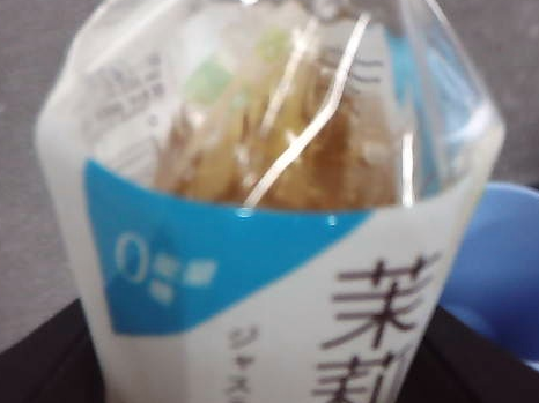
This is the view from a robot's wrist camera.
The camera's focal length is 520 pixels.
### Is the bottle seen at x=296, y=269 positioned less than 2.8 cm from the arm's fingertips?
no

